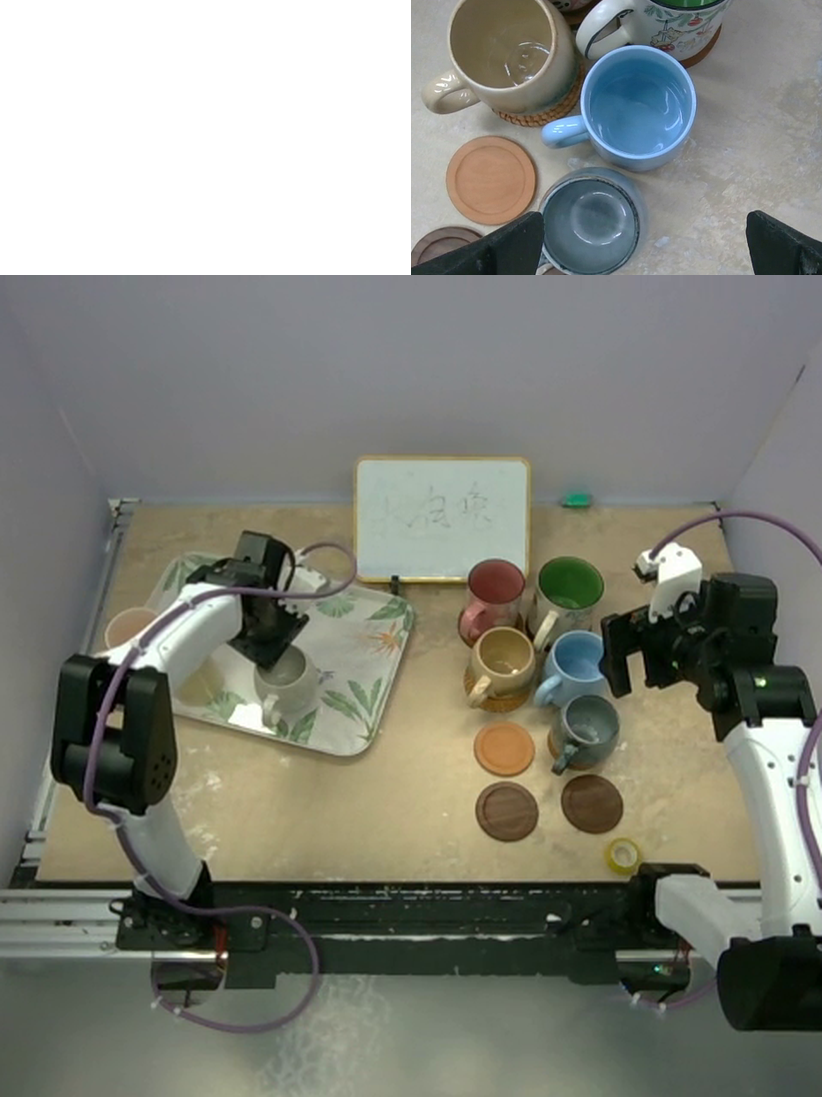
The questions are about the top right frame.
Would the hand remain short of the grey cup at [590, 220] following a 4 centimeters forward move along its axis?
(A) No
(B) Yes
(B) Yes
What's the lateral misalignment of the grey cup at [590, 220] relative to the jaws?
(A) 5.5 centimeters right
(B) 5.5 centimeters left
(B) 5.5 centimeters left
